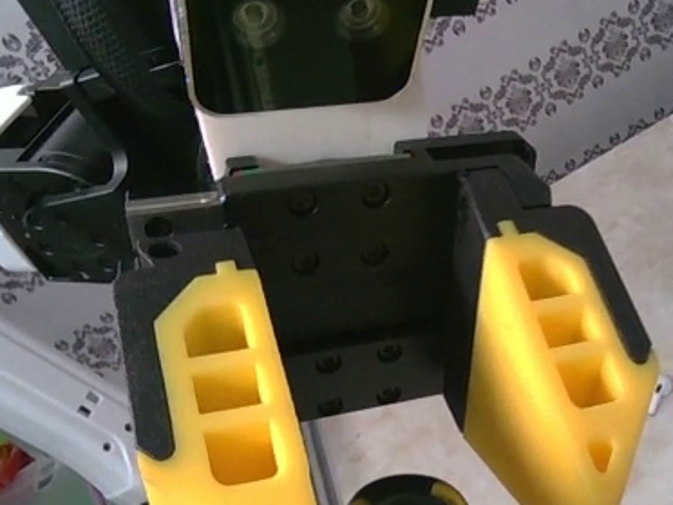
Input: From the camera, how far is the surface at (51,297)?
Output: 30.5 inches
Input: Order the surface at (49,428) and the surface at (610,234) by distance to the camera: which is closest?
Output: The surface at (49,428)
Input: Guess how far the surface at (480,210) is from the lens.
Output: 5.9 inches
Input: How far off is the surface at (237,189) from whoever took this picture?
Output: 6.0 inches
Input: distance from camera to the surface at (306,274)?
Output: 6.4 inches
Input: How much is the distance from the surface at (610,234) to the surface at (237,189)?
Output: 22.6 inches
